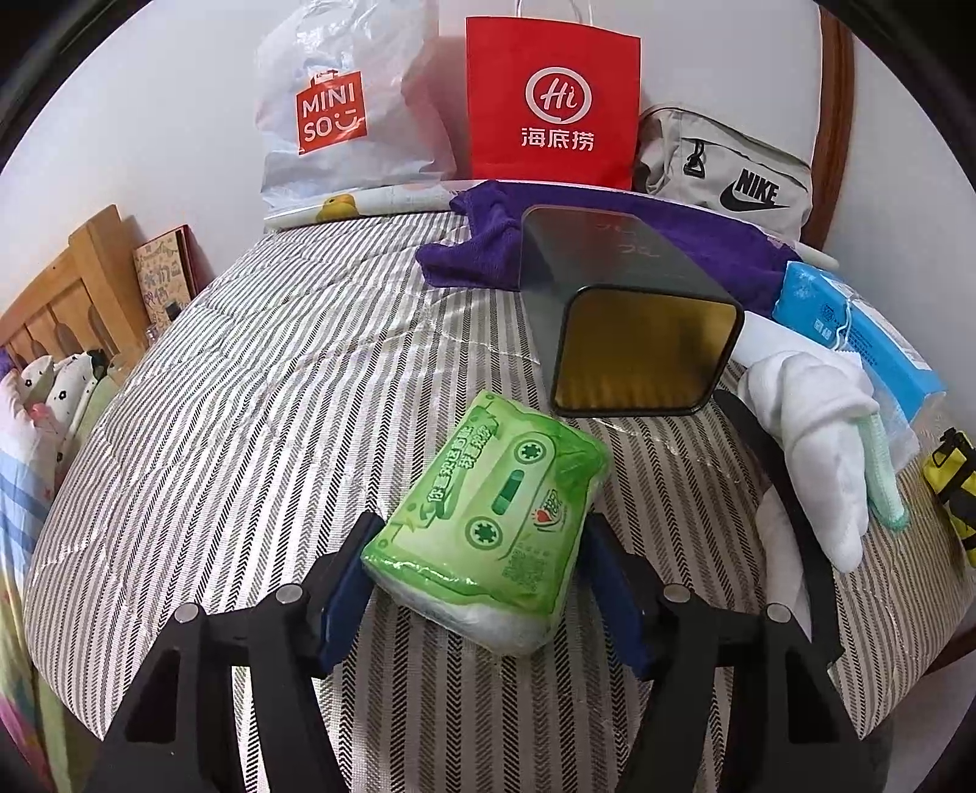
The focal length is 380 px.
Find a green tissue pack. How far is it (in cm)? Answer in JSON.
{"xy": [479, 546], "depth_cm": 9.2}
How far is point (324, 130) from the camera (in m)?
0.299
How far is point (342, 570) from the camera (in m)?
0.084
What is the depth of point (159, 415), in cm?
16.2
